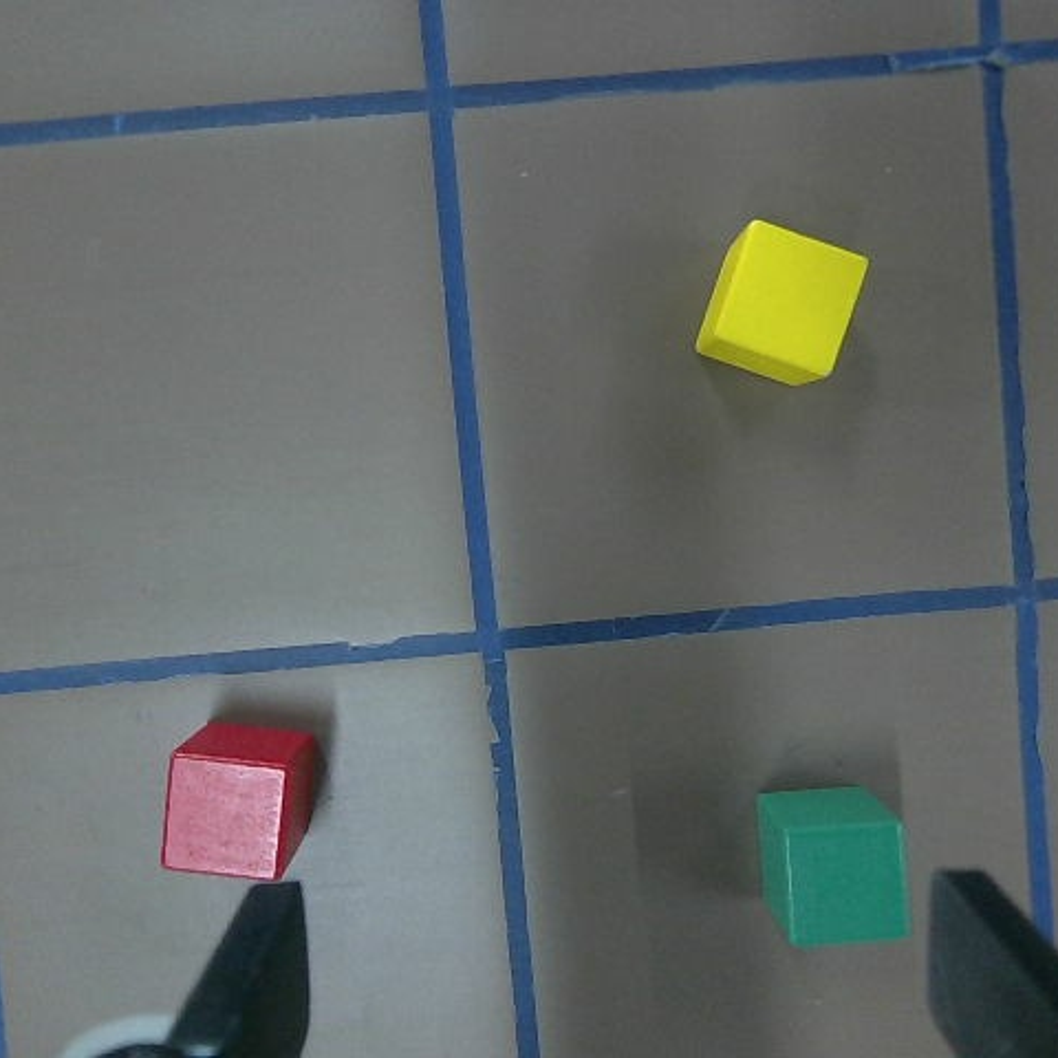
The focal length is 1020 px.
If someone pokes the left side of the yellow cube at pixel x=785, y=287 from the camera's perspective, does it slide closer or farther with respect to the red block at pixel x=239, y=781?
farther

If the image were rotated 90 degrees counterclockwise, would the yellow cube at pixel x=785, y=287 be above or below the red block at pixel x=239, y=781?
above

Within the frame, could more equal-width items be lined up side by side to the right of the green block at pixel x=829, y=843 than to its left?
no

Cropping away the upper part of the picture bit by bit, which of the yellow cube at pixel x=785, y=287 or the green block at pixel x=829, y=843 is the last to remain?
the green block

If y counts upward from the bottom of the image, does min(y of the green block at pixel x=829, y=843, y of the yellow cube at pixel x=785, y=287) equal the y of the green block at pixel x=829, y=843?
yes

